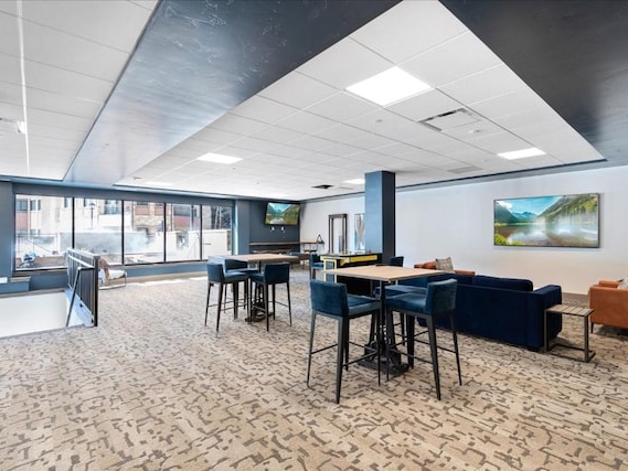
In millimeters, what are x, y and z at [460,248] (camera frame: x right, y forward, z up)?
(3968, 8918, -359)

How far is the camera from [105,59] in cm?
260

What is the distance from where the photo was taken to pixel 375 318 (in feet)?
11.0

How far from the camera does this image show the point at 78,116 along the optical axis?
3852mm

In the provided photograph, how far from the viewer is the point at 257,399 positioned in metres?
2.80

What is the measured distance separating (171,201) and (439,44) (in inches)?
418

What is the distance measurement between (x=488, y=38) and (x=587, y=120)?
2.49m

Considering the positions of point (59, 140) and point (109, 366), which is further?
point (59, 140)

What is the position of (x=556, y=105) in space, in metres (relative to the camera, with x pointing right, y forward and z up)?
(2.42, 3.27, 1.30)

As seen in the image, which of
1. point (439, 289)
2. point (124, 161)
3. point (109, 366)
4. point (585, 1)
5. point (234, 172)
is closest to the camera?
point (585, 1)

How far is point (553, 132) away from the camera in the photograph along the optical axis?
4.40 m

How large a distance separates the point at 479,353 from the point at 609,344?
179cm

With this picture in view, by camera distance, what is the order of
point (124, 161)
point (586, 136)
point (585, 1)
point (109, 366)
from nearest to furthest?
point (585, 1)
point (109, 366)
point (586, 136)
point (124, 161)

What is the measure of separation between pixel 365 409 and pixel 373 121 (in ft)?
10.3

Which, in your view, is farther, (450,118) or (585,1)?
(450,118)

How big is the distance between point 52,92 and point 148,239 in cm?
861

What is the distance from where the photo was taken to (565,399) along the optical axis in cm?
272

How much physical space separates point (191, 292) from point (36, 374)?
4674 millimetres

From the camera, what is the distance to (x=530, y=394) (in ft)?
9.22

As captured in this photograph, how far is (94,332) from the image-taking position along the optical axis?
4898 mm

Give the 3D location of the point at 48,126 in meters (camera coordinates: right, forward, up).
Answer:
(-3.29, 4.21, 1.35)

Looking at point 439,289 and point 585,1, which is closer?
point 585,1

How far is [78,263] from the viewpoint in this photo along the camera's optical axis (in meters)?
6.79
